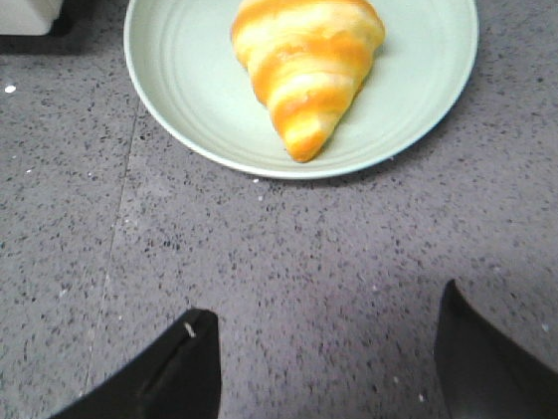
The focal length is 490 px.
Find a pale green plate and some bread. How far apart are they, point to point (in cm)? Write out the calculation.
Pale green plate: pixel (191, 82), depth ≈ 28.7 cm
Bread: pixel (305, 35), depth ≈ 24.7 cm
Offset across the image ≈ 6.9 cm
Depth offset = 28.7 − 24.7 = 4.0 cm
Straight-line distance = √(offset across the image² + depth offset²) = √(6.9² + 4.0²) = 8.0 cm
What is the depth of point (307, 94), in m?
0.247
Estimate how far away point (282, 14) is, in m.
0.249
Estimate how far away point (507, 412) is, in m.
0.077
